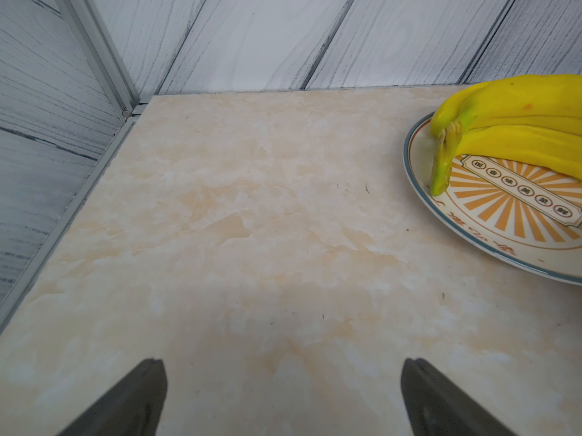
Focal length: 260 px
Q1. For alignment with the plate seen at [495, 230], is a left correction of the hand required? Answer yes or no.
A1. no

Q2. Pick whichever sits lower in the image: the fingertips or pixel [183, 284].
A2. the fingertips

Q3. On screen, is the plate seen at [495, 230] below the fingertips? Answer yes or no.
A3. no

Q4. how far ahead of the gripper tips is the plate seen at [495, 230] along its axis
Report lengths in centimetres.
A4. about 11.0 centimetres

